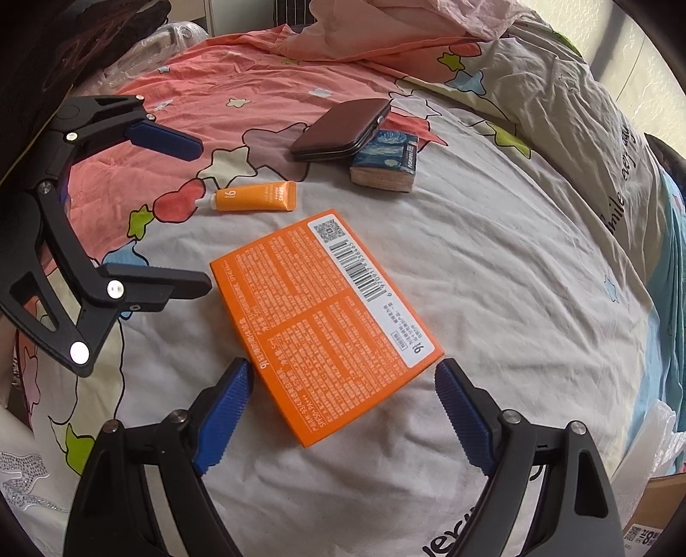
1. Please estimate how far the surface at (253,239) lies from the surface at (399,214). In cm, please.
9.8
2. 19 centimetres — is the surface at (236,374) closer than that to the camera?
Yep
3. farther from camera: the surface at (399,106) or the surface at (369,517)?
surface at (399,106)
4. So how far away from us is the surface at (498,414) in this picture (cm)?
7.0
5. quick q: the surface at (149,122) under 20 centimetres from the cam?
Yep
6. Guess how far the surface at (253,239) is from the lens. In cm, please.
15.7
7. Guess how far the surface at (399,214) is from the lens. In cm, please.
17.2
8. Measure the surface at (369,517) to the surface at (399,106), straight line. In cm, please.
36.1
